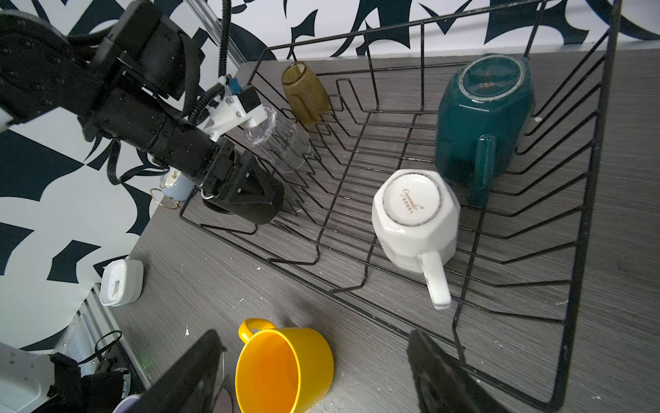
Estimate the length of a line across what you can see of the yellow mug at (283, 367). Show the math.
Real span ≈ 11.2 cm
Edge pixels: (237, 364), (333, 371)
Apparent span = √((333 - 237)² + (371 - 364)²) = 96 px
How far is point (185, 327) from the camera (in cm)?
43.2
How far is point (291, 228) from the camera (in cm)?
40.4
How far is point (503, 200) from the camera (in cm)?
28.1
